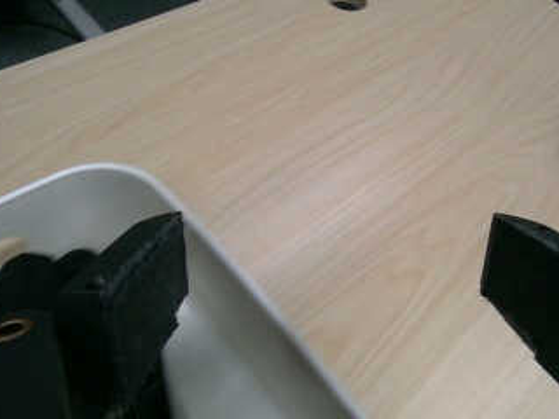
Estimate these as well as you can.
Tell me how far into the scene the spot at (308, 91) sits, measured from the camera. No need to be exact. Tell me briefly. -> Approximately 360 millimeters.
Tell me how far into the scene the spot at (423, 135) sits, measured from the camera. No need to be exact. Tell me briefly. -> Approximately 343 millimeters.
Tell me how far into the scene the spot at (430, 61) sits, measured from the camera. No need to be exact. Tell me briefly. -> Approximately 397 millimeters.
Tell me how far into the scene the spot at (435, 250) sits, measured from the camera. No need to be exact. Tell me briefly. -> Approximately 283 millimeters.
Tell me how far into the scene the spot at (231, 374) sits, measured from the camera. No need to be exact. Tell me briefly. -> Approximately 233 millimeters.
